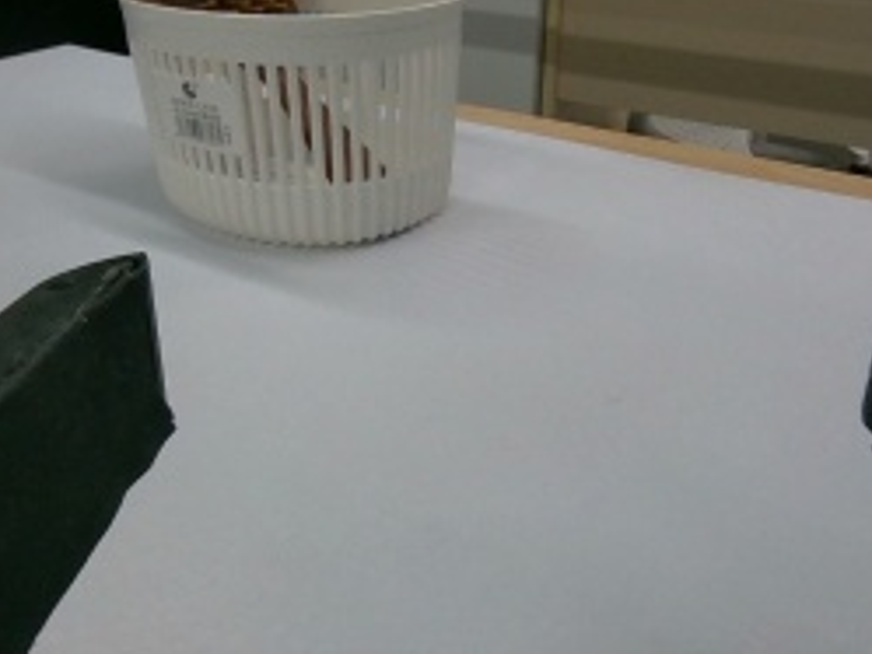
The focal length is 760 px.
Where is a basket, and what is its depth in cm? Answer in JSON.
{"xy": [299, 103], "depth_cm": 30.0}
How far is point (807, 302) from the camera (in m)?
0.297
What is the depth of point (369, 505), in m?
0.202
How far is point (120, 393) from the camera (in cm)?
8.1
